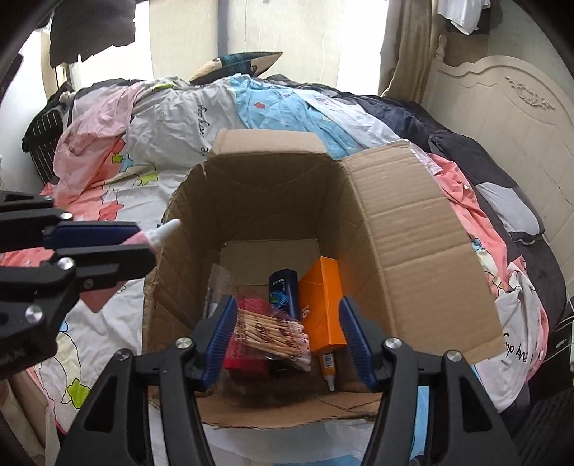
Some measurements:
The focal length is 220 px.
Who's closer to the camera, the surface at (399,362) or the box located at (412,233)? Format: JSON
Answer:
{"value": "surface at (399,362)"}
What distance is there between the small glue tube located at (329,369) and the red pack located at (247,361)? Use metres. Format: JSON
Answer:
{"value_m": 0.110}
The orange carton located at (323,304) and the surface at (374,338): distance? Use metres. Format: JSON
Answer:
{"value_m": 0.135}
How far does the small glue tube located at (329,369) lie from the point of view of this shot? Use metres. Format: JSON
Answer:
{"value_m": 0.223}
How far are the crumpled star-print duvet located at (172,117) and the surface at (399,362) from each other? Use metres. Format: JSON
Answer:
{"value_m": 0.624}
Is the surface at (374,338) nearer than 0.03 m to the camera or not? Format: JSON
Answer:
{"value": false}
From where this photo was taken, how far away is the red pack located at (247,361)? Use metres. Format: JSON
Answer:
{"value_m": 0.164}
